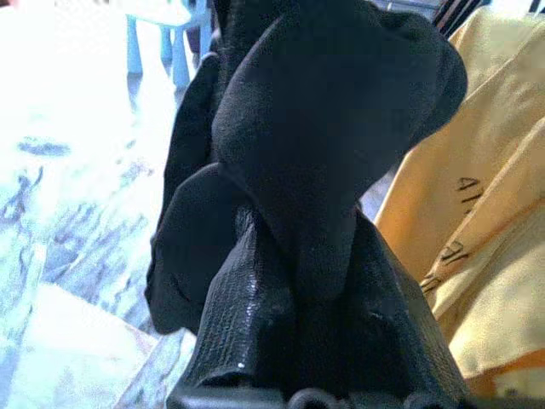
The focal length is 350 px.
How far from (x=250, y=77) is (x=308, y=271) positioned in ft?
0.125

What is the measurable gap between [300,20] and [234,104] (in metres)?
0.020

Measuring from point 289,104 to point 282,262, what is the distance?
0.095 ft

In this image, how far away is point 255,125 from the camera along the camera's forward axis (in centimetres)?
6.4

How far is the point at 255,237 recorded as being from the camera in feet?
0.217

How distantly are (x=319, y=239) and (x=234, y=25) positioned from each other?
0.048m

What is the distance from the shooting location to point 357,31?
2.51 inches

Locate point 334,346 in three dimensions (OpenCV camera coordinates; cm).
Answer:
(1.1, 2.6, 6.2)

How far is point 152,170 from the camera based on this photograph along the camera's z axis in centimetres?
118.0

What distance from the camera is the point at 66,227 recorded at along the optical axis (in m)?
0.971

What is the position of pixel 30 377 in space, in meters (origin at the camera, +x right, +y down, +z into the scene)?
(-0.501, 0.365, 0.712)

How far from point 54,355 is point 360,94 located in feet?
2.993

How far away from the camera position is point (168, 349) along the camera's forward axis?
78.3 cm

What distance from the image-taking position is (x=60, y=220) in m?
0.983

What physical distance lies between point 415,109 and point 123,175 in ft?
3.952

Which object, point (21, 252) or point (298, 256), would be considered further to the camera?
point (21, 252)

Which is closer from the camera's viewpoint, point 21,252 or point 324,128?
point 324,128

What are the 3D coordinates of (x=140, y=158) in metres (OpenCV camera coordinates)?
(-0.464, -0.147, 1.213)

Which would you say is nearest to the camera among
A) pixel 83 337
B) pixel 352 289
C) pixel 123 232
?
pixel 352 289

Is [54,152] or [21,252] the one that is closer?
[21,252]

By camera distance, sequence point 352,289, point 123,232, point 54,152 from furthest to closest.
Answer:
point 54,152 > point 123,232 > point 352,289

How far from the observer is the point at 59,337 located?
772 millimetres

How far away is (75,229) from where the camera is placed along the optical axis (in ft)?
3.182
